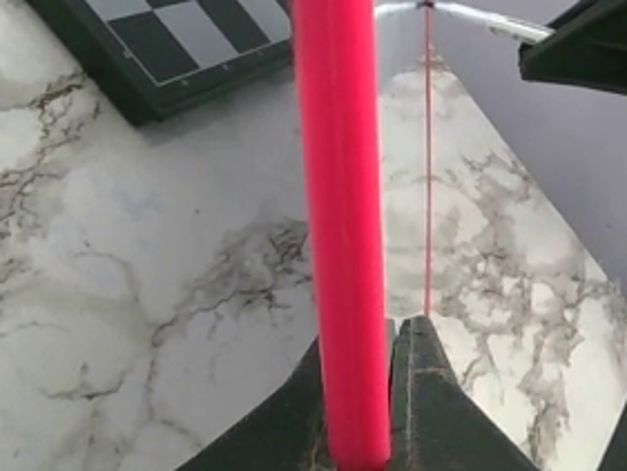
**Give me the range from the camera to the spot at 266,458.**
approx. 8.8 cm

**the spot at 81,30 further than 20 cm from cam
(yes/no)**
yes

**Need depth of the spot at 52,1 from the camera.**
approx. 38.2 cm

**Find the difference in distance from the camera, the spot at 264,59 versus the spot at 108,458.**
approx. 16.9 cm

**which one is more distant the spot at 213,347 or the spot at 436,63**
the spot at 436,63

